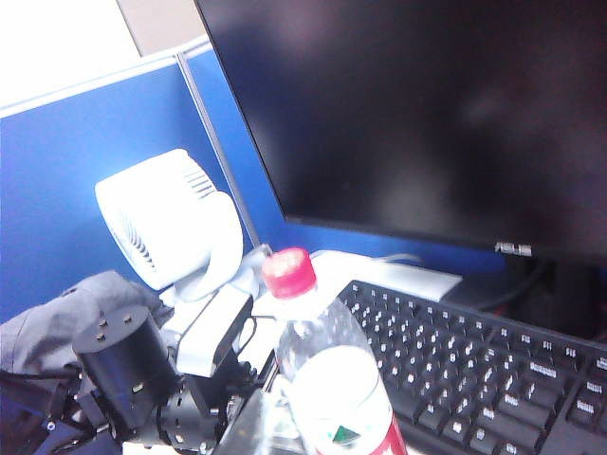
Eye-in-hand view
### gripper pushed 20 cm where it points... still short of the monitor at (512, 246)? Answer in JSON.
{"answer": true}

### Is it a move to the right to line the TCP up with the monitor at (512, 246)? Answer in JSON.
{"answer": true}

